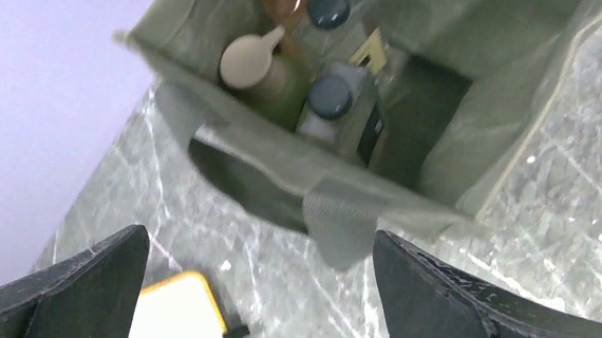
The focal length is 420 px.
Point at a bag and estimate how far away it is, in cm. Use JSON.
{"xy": [488, 8], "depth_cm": 36.2}
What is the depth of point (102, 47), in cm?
53.5
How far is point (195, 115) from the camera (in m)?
0.24
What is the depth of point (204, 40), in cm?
32.2
